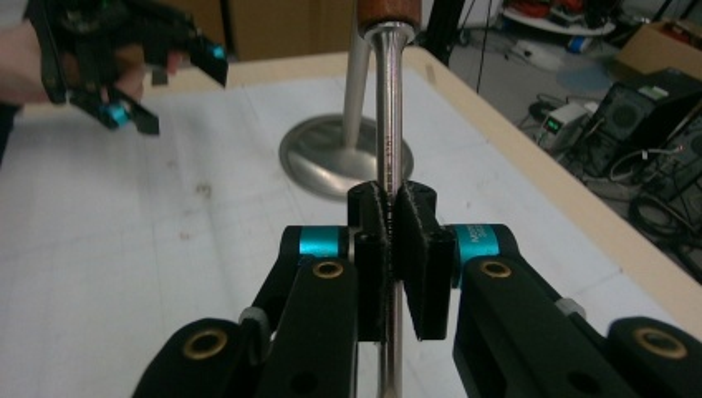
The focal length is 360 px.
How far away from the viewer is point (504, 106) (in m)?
1.86

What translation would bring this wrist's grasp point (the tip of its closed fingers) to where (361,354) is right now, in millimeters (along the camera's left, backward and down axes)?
(1, -140, 103)

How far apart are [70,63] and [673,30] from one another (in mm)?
2942

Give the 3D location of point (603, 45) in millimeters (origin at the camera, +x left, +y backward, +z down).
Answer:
(-1852, -2615, -1118)

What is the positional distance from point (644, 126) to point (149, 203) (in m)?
1.62

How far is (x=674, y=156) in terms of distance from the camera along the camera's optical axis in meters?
1.34

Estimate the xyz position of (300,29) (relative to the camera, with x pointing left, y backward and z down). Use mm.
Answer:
(250, -1791, -845)

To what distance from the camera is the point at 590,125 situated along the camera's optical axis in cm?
145.0

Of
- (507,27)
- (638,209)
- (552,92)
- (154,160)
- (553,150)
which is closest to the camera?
(154,160)

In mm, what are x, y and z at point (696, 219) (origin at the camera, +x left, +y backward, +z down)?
(-1282, -1328, 79)

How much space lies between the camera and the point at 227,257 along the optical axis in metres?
0.29

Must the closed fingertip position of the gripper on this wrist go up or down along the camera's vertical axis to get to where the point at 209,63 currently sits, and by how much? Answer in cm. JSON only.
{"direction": "up", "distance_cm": 12.0}

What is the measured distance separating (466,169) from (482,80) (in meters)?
1.86

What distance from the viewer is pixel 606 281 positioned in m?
0.32

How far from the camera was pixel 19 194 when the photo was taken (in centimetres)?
31.5

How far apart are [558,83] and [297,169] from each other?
2.26 meters

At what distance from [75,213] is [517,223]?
408mm

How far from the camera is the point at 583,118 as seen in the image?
155.7cm

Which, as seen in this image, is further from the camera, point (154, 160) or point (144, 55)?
point (154, 160)

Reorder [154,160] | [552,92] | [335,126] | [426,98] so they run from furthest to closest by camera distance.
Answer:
[552,92] → [426,98] → [335,126] → [154,160]

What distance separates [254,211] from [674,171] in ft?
5.47

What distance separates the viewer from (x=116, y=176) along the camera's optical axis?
342mm

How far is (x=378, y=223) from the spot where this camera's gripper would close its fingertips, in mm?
27

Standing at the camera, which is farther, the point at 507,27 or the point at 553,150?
the point at 507,27

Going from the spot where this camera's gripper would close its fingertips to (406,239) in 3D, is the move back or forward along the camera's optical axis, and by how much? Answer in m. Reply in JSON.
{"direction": "back", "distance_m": 0.022}

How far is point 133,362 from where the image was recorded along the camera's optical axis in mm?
233
